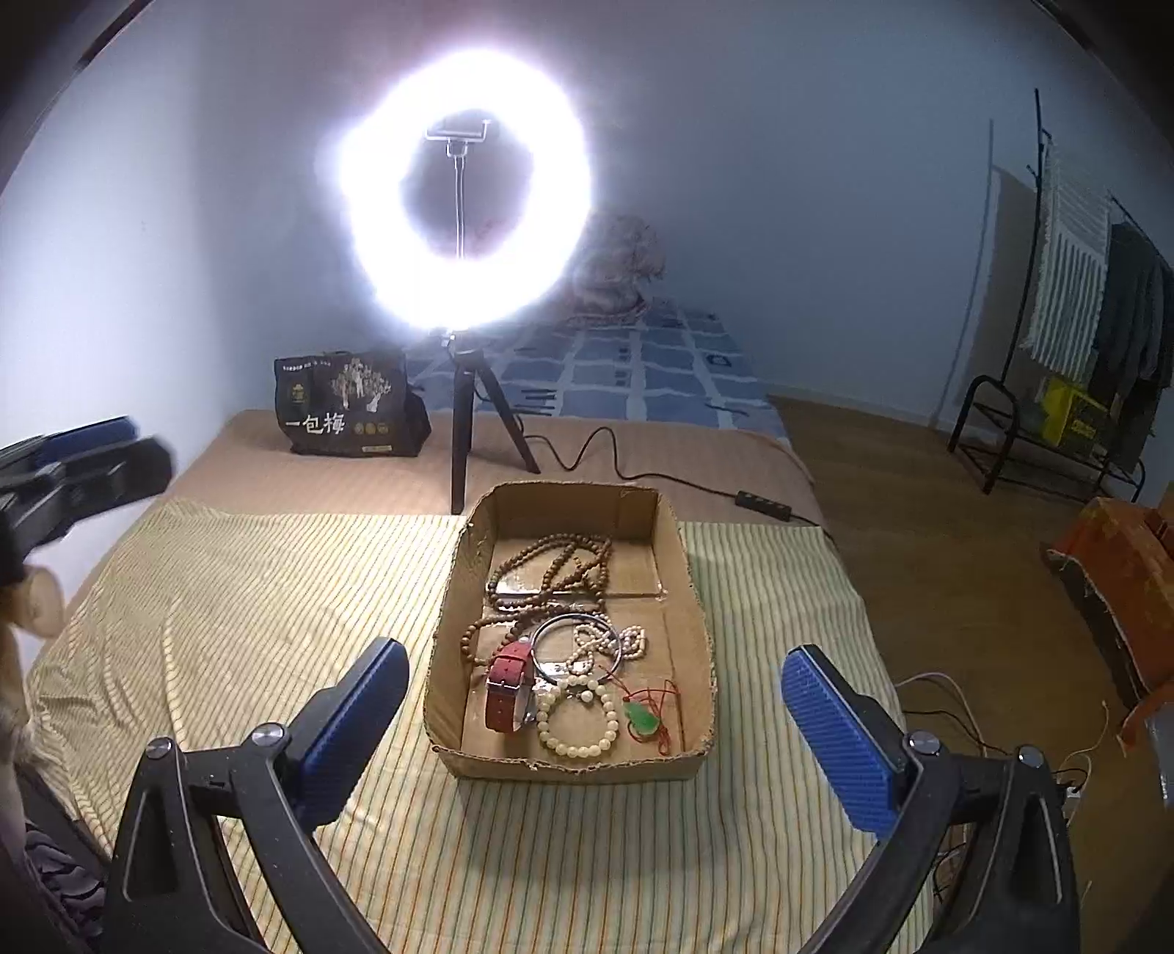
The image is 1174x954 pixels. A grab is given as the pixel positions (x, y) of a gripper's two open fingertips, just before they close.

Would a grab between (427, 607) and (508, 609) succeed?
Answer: Yes

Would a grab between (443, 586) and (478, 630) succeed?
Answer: No

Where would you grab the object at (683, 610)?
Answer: [[429, 610], [498, 627]]

